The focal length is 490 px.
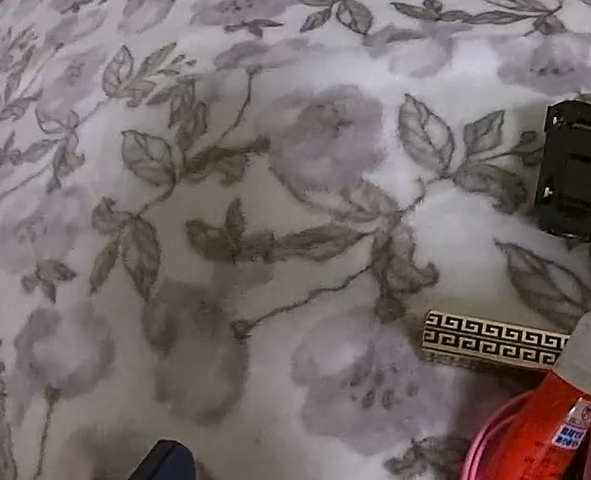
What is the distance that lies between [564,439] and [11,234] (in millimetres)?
295

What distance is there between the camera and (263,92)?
0.25 metres

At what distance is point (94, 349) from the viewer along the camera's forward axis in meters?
0.21

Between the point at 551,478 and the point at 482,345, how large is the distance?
0.168 ft

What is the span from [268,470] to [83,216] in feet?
0.54

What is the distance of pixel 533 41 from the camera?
227 mm

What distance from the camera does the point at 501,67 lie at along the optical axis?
0.23 meters

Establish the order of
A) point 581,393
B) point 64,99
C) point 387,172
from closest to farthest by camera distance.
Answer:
1. point 581,393
2. point 387,172
3. point 64,99

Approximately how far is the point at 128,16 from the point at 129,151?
0.15m

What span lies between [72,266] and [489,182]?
8.11 inches

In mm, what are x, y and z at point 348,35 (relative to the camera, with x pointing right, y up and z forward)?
(26, 121, 268)

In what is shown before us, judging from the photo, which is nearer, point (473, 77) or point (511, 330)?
point (511, 330)

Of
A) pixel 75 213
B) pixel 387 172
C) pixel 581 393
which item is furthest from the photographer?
pixel 75 213

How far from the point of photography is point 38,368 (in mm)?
211

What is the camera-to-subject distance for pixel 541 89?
224 mm

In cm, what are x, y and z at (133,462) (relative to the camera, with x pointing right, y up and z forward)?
(-7.1, -8.8, 17.9)

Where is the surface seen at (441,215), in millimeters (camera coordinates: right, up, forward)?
(61, 11, 200)

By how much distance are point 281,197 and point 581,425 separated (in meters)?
0.16

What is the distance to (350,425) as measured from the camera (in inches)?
6.63

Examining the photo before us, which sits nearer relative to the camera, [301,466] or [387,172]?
[301,466]

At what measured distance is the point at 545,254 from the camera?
0.597 feet

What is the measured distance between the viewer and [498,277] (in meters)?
0.18

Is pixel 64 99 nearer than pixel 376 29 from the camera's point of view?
No
